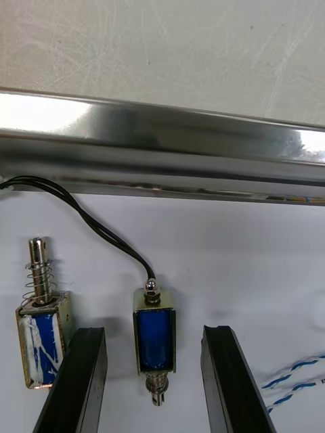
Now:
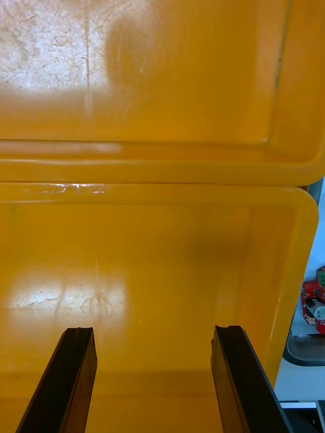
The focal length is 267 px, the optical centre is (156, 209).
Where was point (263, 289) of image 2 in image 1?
out of view
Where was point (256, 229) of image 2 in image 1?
out of view
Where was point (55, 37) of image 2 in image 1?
out of view
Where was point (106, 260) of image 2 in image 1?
out of view
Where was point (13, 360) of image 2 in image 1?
out of view
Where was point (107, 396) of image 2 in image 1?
out of view
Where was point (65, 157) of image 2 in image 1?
out of view
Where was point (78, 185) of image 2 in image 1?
out of view
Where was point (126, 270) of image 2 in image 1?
out of view
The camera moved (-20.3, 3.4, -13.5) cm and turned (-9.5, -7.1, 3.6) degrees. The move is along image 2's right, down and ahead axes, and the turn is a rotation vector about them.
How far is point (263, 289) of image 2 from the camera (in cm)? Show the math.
Same point in image 1: out of view, so can't triangulate
Depth by eye ~ 23.1 cm
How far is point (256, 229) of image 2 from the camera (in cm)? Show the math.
Same point in image 1: out of view, so can't triangulate
Depth by eye ~ 24.7 cm
